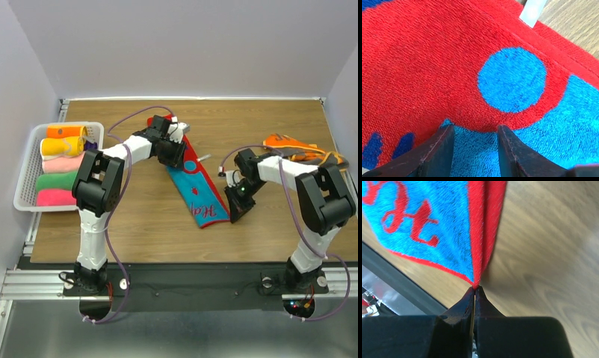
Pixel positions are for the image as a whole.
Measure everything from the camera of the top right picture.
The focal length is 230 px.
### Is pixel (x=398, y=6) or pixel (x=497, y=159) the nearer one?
I'd say pixel (x=398, y=6).

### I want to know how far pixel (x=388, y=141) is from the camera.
137mm.

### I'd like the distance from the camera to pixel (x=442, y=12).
Depth: 131mm.

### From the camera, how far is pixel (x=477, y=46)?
The depth is 139mm.

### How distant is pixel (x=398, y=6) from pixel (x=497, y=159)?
Looks like 116mm.

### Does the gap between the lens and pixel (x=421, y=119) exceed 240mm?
No.

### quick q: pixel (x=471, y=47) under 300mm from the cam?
Yes.

